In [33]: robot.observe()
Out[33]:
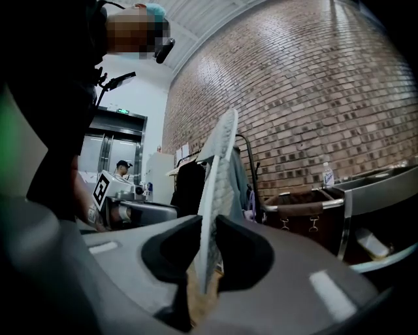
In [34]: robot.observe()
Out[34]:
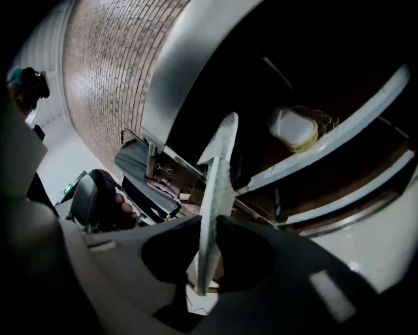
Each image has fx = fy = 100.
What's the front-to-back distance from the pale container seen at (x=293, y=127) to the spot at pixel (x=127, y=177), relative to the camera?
The spot at pixel (x=127, y=177) is farther by 1.1 ft.

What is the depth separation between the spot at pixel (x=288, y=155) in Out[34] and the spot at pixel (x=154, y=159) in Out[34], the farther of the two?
Around 0.3 ft deeper.

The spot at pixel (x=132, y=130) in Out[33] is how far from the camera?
That's 7.3 ft.

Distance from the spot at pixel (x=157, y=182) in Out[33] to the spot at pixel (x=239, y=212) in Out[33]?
Best guess: 5.5 ft.

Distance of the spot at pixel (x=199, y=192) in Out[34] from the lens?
I'd estimate 1.0 ft.

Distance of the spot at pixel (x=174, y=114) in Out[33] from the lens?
It's roughly 7.3 ft from the lens.

